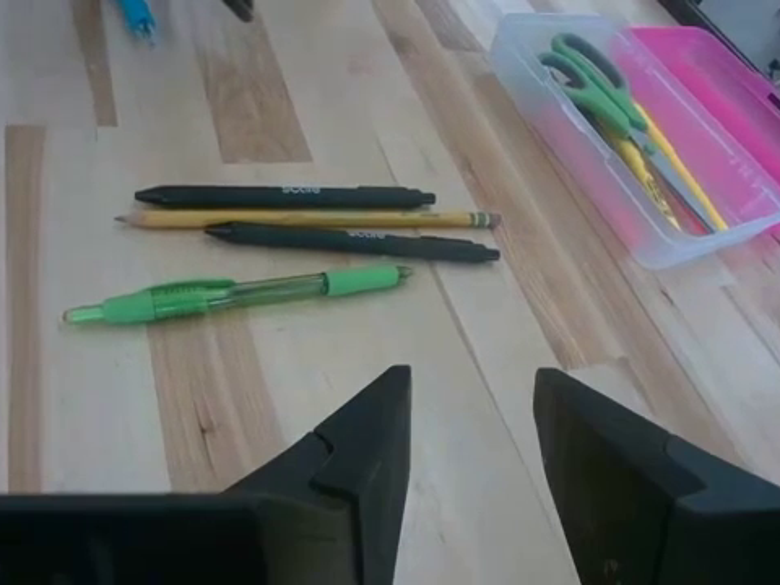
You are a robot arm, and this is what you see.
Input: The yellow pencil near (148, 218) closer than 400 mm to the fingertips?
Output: Yep
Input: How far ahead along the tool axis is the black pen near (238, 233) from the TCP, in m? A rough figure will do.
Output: I'd say 0.14 m.
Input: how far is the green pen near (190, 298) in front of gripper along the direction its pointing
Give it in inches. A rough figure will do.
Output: That'd be 4 in.
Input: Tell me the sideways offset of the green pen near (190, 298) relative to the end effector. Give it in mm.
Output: Looks like 104 mm to the left.
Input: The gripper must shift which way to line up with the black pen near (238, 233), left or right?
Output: Left for the black pen near (238, 233).
